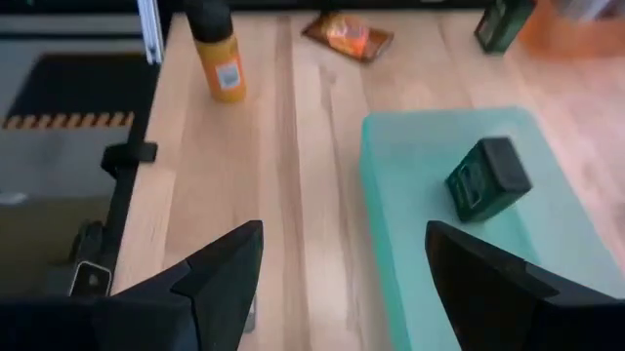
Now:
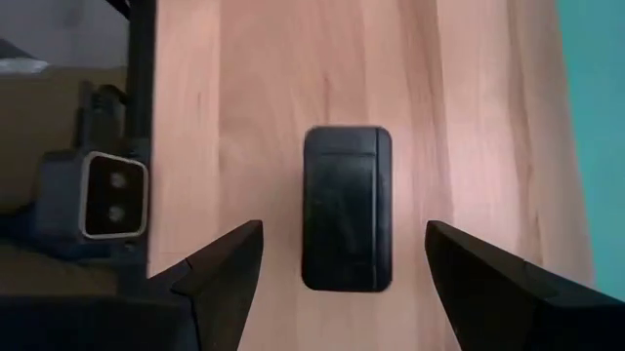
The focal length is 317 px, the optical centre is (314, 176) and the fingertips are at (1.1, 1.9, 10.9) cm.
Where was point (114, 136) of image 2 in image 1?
[94, 251]
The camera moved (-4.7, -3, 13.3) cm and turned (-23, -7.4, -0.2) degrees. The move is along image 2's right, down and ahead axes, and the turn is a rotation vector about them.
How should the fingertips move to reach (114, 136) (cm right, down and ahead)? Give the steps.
In image 1: (94, 251)
Lens distortion: small
Without the rotation = (94, 251) rotated by (23, 7.4, 0.2) degrees = (152, 120)
Disparity in x = 152 - 114 = 38 px
Pixels from centre = 152 - 314 = -162 px
Depth = (focal length × move right - pixels from centre × move ahead) / disparity = (317 × (-4.7) - (-162) × 13.3) / 38 = (-1489.9 - (-2154.6)) / 38 = 664.7 / 38 = 17.5 cm
Right of the camera ≈ -11.2 cm
Down from the camera ≈ -2.3 cm
From the fingertips = (right, down, depth) - fingertips = (-11.2, -2.3, 17.5) - (1.1, 1.9, 10.9) = (-12.3, -4.2, 6.6) cm
Between the fingers? no
